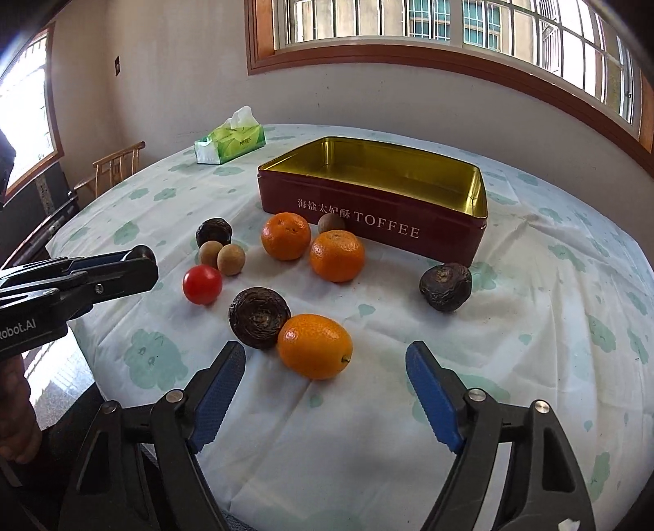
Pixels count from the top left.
Q: From the camera, how far is the spot at pixel (240, 465)?
A: 9.9 cm
B: 21.2 cm
A: A
Q: Of the spot at pixel (374, 318) and the spot at pixel (245, 302), which lies nearer to the camera?
A: the spot at pixel (374, 318)
B: the spot at pixel (245, 302)
A: B
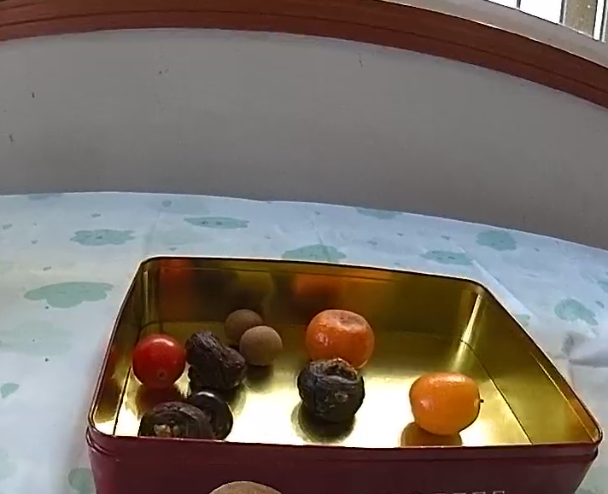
Q: From the camera, how far is the spot at pixel (273, 188)?
A: 591.4 cm
B: 298.6 cm
C: 150.7 cm
D: 76.1 cm
A: D
Q: Of the spot at pixel (434, 318) and the spot at pixel (161, 69), which lies nearer to the camera?
A: the spot at pixel (161, 69)
B: the spot at pixel (434, 318)
A: B
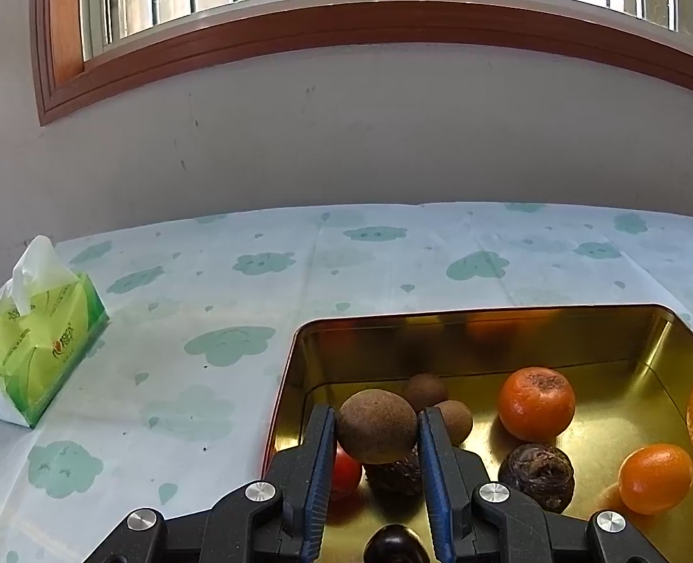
Q: From the camera, how far is the spot at pixel (329, 219)?
A: 25.0 cm
B: 46.7 cm
C: 13.4 cm
D: 87.2 cm
A: B
Q: Of the spot at pixel (335, 8) and the spot at pixel (302, 464), which lies nearer to the camera?
A: the spot at pixel (302, 464)
B: the spot at pixel (335, 8)
A: A
